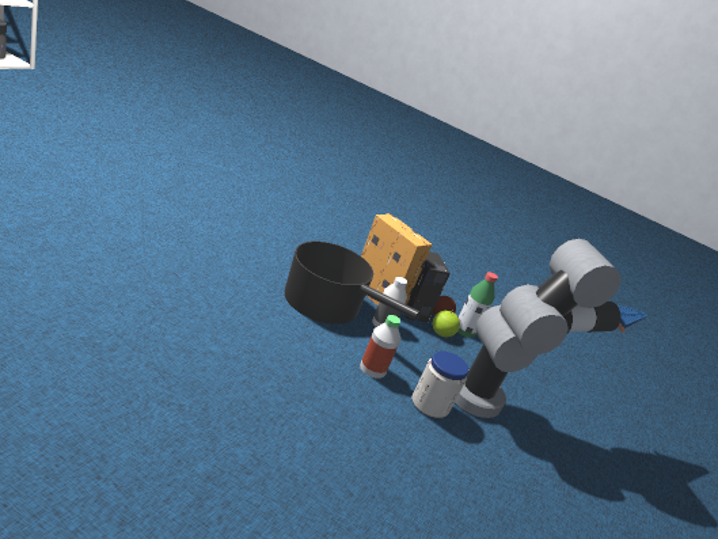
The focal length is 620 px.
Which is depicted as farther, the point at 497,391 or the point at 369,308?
the point at 369,308

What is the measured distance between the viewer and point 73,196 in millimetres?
1630

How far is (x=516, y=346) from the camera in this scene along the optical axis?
1.274m

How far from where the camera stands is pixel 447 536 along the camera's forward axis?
3.380 feet

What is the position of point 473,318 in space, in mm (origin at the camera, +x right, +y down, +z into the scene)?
(300, 129, 1620)

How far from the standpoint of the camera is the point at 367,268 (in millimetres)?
1574

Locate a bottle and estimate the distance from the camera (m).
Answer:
(477, 304), 1.602 m

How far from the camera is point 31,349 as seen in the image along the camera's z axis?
111.3 cm

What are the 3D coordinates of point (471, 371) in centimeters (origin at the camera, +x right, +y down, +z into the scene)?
(25.2, 22.7, 136.8)

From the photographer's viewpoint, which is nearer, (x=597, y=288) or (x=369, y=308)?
(x=597, y=288)

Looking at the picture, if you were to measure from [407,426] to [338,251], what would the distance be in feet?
1.764

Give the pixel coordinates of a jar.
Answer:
(440, 384)

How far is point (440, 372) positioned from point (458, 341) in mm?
370

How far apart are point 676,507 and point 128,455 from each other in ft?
3.690

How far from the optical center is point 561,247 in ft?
4.245

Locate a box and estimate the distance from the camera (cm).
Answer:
(429, 287), 158.7 cm

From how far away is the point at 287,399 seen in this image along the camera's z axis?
1207mm

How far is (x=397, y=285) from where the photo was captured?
4.928 feet

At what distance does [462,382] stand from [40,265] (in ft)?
3.026

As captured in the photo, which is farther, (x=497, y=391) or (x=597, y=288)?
(x=497, y=391)

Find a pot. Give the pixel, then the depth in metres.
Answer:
(330, 295), 1.449 metres
